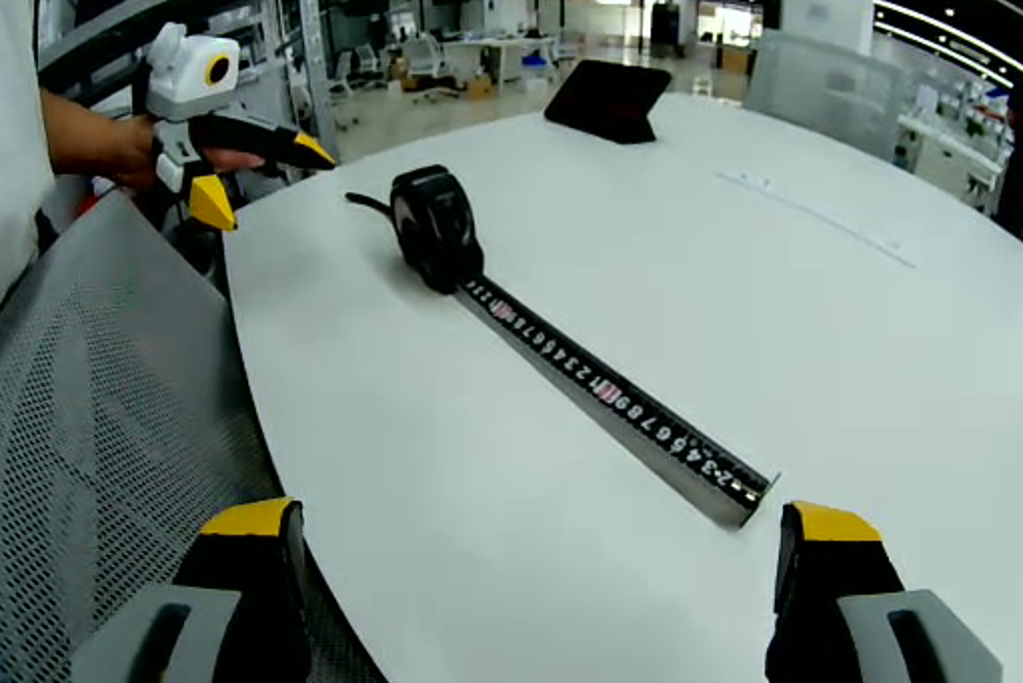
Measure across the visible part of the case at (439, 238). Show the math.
Actual size ≈ 9.3 cm
Opposite edges: (416, 168), (456, 288)
Apparent size = √((456 − 416)² + (288 − 168)²) = 126 px
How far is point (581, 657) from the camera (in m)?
0.123
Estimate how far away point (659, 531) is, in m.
0.169
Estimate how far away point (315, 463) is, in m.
0.195
